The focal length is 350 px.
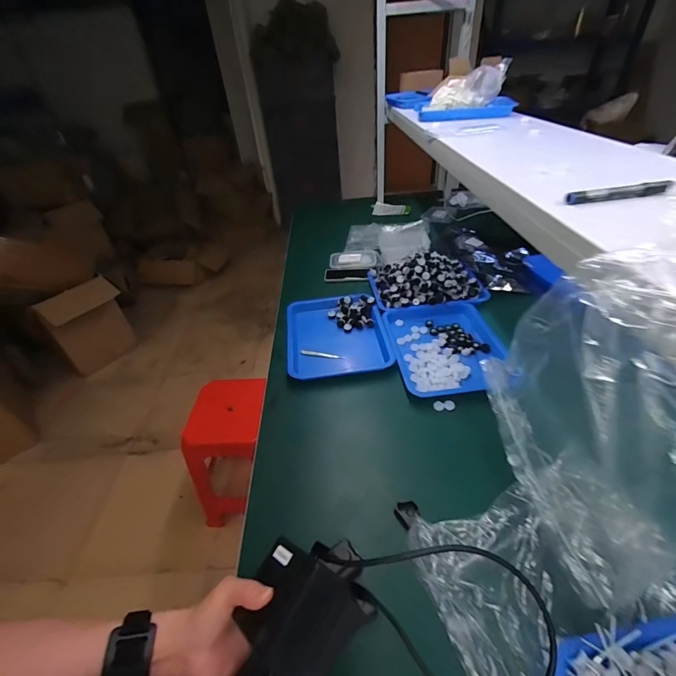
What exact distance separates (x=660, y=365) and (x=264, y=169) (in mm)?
2712

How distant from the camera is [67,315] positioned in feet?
4.001

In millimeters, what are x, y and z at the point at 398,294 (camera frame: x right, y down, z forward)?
(167, -120, 952)

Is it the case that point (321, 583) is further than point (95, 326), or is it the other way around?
point (95, 326)

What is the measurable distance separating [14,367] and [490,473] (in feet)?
4.450

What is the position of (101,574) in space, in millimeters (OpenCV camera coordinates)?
(-759, 760, 1113)

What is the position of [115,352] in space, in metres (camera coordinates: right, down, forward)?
(-0.950, 0.060, 1.478)

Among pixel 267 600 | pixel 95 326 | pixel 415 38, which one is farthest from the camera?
pixel 415 38

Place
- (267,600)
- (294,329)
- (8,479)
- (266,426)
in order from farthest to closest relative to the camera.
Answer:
(8,479) → (294,329) → (266,426) → (267,600)

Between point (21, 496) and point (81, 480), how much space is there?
135 millimetres

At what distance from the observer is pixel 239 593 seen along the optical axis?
1.035 ft

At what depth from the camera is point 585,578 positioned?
337 millimetres

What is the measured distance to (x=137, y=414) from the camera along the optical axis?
55.99 inches

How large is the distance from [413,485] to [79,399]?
1.260 m

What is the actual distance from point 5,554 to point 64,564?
0.549 ft

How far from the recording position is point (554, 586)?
47.9 centimetres

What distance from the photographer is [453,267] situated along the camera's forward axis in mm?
973

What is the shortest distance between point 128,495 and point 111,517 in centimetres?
7.8

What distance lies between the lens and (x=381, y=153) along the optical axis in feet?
4.785

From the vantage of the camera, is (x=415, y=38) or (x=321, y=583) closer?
(x=321, y=583)

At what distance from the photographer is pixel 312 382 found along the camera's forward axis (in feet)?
2.567

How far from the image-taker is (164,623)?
311mm
